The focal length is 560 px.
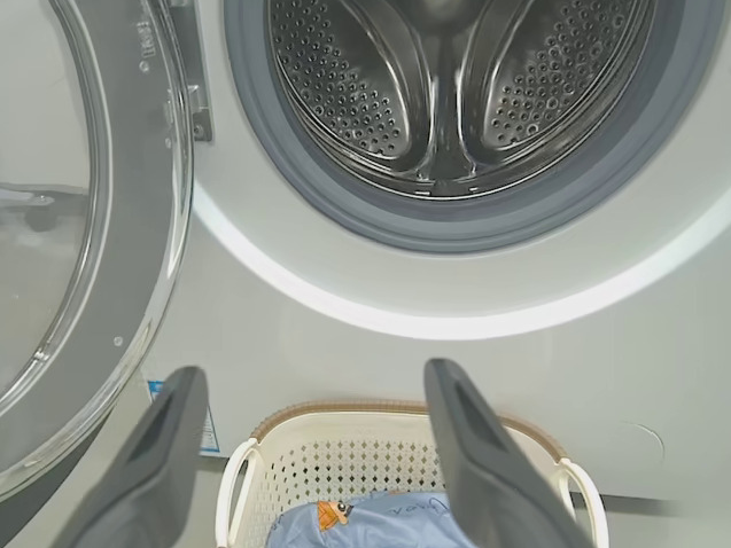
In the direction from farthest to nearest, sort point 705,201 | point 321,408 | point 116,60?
point 321,408, point 705,201, point 116,60

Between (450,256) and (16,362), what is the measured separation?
1.084ft

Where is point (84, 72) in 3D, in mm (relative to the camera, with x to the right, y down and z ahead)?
(-136, -98, 262)

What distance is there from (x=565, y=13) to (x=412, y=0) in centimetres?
10.4

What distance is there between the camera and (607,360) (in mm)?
502

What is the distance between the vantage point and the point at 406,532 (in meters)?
0.474

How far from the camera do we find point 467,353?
509 millimetres

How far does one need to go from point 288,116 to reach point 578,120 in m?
0.216

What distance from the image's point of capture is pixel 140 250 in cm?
30.3

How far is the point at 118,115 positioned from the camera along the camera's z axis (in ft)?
0.911

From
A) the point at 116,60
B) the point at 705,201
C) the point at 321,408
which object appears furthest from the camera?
the point at 321,408

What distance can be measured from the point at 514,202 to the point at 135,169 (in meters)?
0.289

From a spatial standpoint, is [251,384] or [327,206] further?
[251,384]

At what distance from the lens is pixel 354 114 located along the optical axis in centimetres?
44.9

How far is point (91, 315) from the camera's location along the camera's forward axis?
29.6cm

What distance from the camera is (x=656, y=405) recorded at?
52.6 centimetres

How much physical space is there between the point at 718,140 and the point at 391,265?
0.248 metres

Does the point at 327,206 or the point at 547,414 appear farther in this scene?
the point at 547,414

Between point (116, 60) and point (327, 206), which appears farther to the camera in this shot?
point (327, 206)

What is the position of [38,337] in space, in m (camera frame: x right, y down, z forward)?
(-0.173, 0.034, 0.285)

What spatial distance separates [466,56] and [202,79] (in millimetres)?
196

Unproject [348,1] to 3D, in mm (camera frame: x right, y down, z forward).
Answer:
(-12, -194, 405)

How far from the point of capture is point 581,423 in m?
0.544
